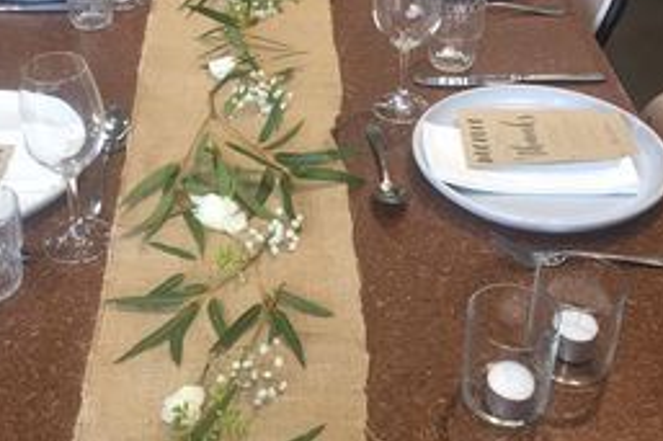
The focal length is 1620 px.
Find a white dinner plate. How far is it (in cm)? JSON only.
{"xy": [548, 202], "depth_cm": 161.8}
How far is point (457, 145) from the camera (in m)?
1.705
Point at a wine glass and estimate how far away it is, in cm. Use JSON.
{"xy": [65, 143], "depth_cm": 159.4}
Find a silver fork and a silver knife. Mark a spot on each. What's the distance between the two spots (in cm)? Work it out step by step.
Silver fork: pixel (586, 254), depth ≈ 156.1 cm
Silver knife: pixel (506, 78), depth ≈ 185.2 cm
Difference across the image ≈ 17.4 cm
Depth difference = 185.2 - 156.1 = 29.1 cm
Distance = sqrt(difference across the image^2 + depth difference^2) = sqrt(17.4^2 + 29.1^2) = 33.9 cm
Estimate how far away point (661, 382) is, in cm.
143.4
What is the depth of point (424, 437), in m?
1.383
